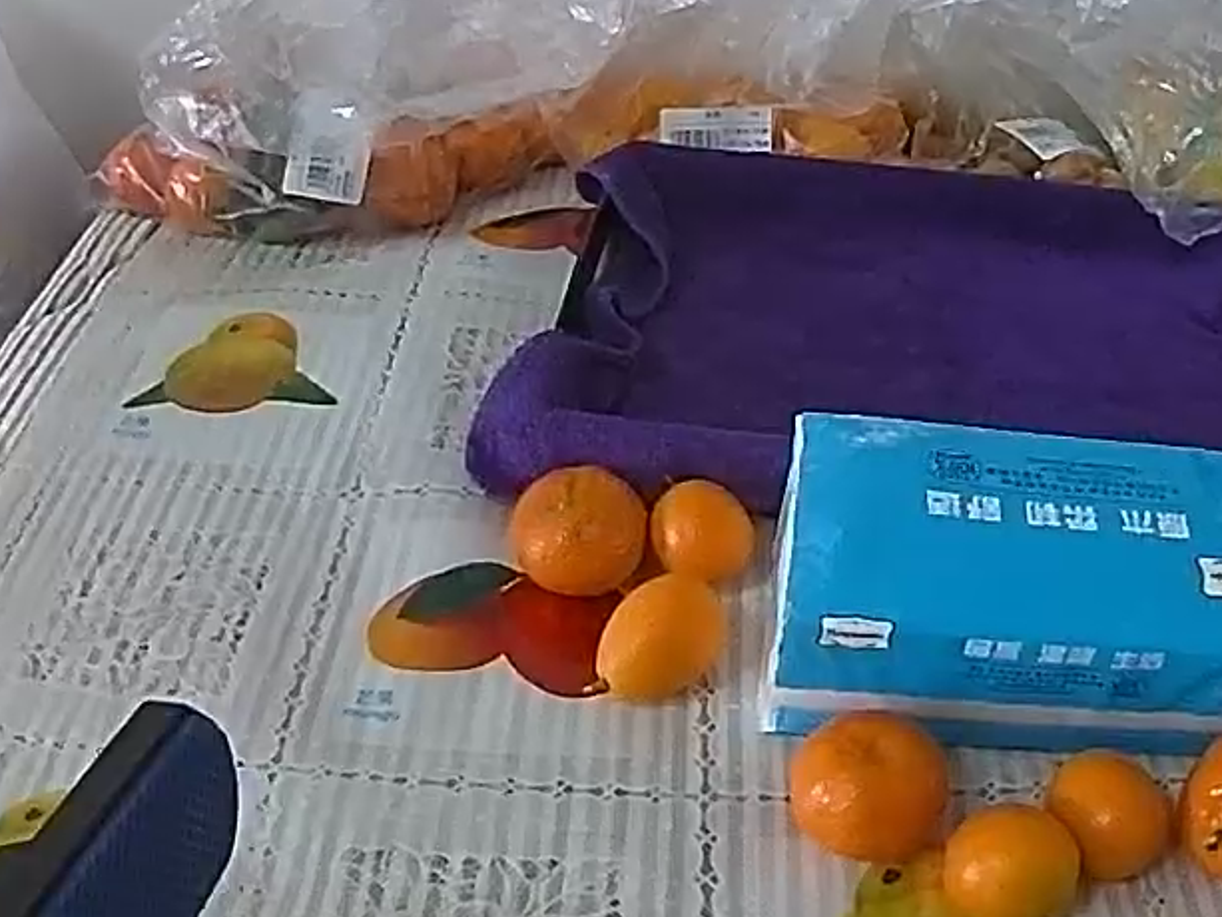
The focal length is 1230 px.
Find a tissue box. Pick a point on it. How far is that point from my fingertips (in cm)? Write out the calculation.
Where the fingertips would meet: pixel (747, 684), depth ≈ 13.1 cm
Tissue box: pixel (1053, 595), depth ≈ 31.8 cm
Forward = object depth - fingertip depth = 31.8 - 13.1 = 18.7 cm
Right of the fingertips ≈ 8.2 cm
Down from the fingertips ≈ 2.7 cm
Straight-line distance = sqrt(forward^2 + right^2 + down^2) = sqrt(18.7^2 + 8.2^2 + 2.7^2) = 20.6 cm
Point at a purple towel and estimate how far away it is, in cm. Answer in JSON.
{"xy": [754, 288], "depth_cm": 52.9}
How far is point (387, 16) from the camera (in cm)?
46.9
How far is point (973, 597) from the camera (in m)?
0.317
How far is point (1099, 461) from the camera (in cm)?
36.1
